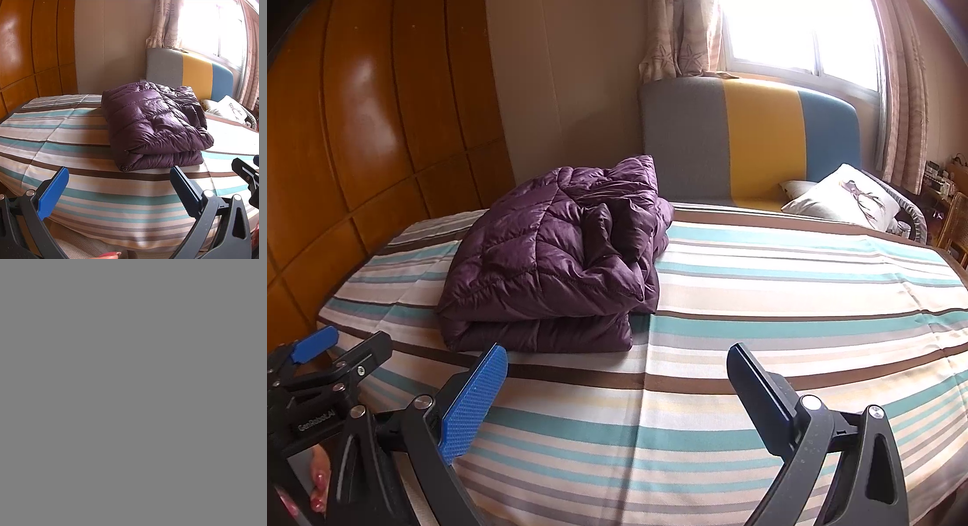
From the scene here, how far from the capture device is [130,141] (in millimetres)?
233

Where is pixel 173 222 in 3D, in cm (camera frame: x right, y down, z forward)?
(8.0, 15.7, 15.3)

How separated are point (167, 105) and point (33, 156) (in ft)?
1.305

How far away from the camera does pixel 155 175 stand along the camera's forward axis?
23.9cm

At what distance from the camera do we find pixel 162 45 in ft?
3.546

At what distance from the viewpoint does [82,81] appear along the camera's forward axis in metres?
1.538

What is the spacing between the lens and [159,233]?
140 mm

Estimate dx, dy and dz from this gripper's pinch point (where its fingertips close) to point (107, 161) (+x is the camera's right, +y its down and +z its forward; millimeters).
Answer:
(-38, 35, 143)

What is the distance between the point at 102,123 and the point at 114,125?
5.47 inches

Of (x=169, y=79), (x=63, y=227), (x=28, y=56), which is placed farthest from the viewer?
(x=169, y=79)

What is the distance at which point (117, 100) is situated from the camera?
14.07 inches

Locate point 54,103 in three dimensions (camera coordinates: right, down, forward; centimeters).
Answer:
(-40.5, -14.7, 56.7)

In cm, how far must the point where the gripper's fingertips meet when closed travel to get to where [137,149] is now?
9.6

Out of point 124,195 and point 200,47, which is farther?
point 200,47

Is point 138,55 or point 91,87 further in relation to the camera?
point 91,87

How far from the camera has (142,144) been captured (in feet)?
0.721

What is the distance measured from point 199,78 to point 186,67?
7.18 inches

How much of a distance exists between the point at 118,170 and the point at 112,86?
1433 mm

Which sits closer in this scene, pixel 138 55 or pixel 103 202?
pixel 103 202

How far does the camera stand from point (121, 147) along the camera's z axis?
0.793 ft

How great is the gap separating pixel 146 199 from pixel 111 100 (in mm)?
293

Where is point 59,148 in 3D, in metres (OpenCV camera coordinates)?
(-0.192, 0.053, 0.297)

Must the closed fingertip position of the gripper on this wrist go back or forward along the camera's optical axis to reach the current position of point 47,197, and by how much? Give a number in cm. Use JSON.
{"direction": "back", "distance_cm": 6.9}

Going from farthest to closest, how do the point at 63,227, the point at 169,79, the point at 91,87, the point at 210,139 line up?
the point at 91,87
the point at 169,79
the point at 210,139
the point at 63,227

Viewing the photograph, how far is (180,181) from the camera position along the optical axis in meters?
0.089

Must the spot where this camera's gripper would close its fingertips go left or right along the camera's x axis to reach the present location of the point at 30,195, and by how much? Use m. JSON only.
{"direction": "left", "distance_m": 0.053}

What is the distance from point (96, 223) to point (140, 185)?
10.9cm
